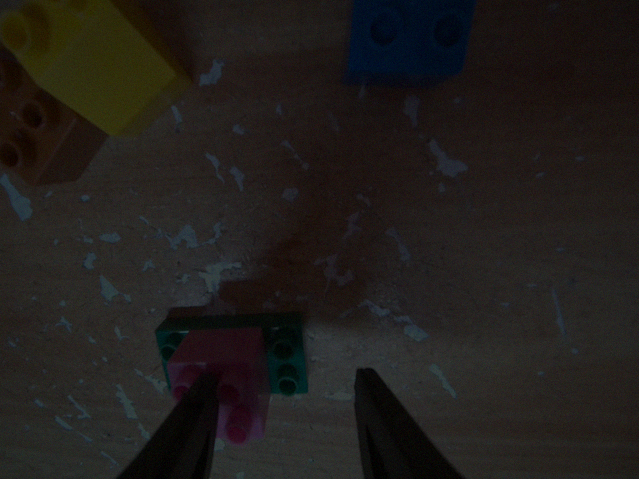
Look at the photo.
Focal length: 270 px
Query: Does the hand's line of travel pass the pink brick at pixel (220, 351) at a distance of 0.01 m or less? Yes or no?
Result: no
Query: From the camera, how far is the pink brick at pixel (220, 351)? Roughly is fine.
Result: 0.10 m
